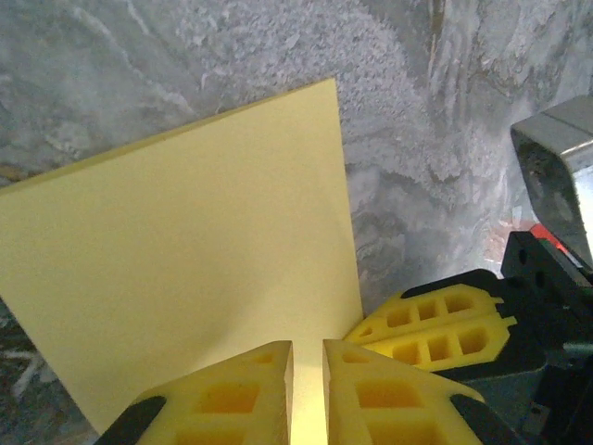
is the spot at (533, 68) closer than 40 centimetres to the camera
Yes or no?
Yes.
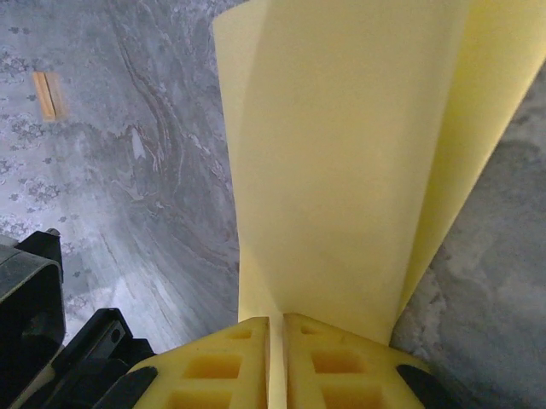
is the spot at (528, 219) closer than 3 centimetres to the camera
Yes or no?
No.
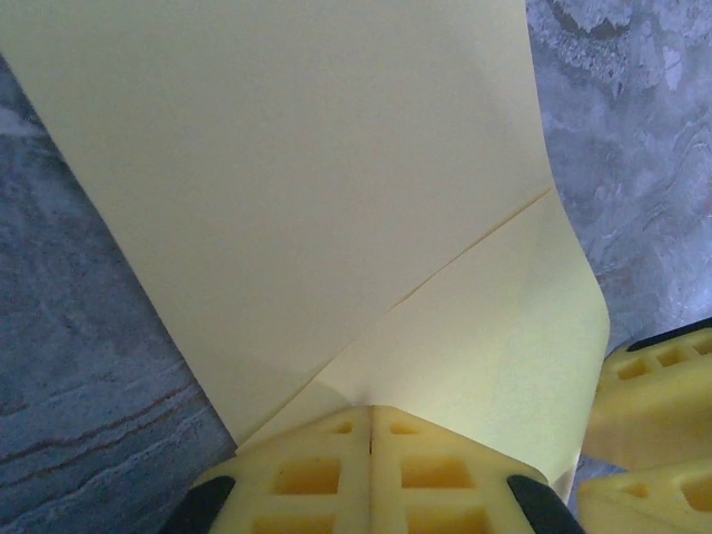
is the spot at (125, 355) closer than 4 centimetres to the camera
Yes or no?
No.
